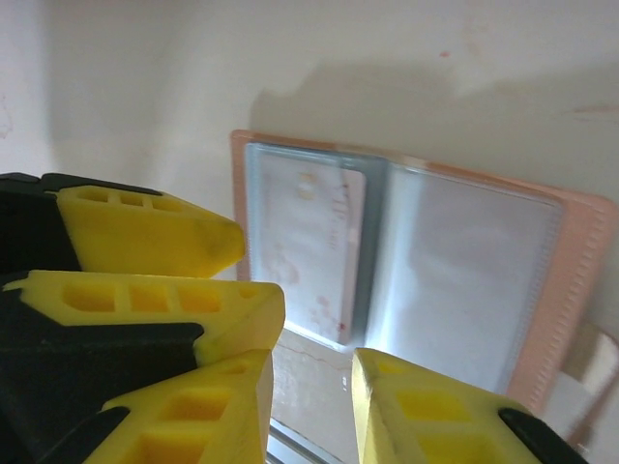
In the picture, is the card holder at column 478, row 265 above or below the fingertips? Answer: above
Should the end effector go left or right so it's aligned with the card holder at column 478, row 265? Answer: right
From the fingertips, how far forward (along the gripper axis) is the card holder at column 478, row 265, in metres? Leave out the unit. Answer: 0.053
